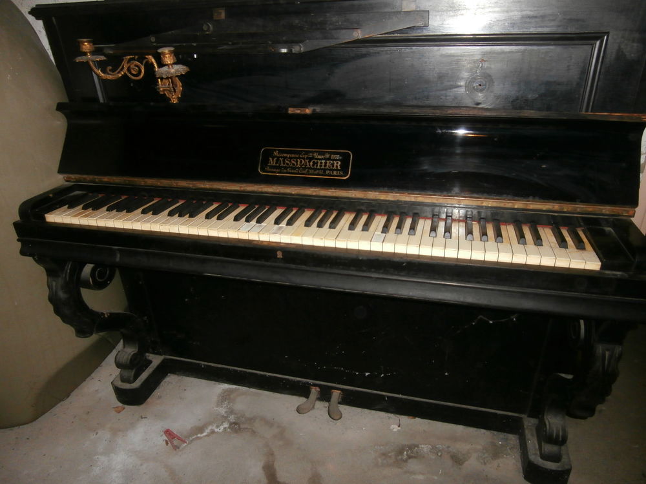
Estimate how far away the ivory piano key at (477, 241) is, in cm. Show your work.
Opposite edges: (478, 222), (476, 260)
Actual span ≈ 7.5 cm
Span in the image = √((478 - 476)² + (260 - 222)²) = 38 px
Focal length ≈ 450 px
Distance from the camera = focal length × actual span / span in the image = 450 × 7.5 / 38 = 88.8 cm
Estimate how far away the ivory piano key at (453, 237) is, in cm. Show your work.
Opposite edges: (452, 219), (451, 257)
Actual span ≈ 7.6 cm
Span in the image = √((452 - 451)² + (257 - 219)²) = 38 px
Distance from the camera = focal length × actual span / span in the image = 450 × 7.6 / 38 = 90.0 cm
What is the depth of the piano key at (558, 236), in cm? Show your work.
Opposite edges: (553, 225), (565, 248)
Actual span ≈ 5.0 cm
Span in the image = √((565 - 553)² + (248 - 225)²) = 26 px
Distance from the camera = focal length × actual span / span in the image = 450 × 5.0 / 26 = 86.5 cm
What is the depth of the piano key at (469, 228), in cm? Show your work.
Opposite edges: (469, 217), (469, 240)
Actual span ≈ 4.8 cm
Span in the image = 240 - 217 = 23 px
Distance from the camera = focal length × actual span / span in the image = 450 × 4.8 / 23 = 93.9 cm
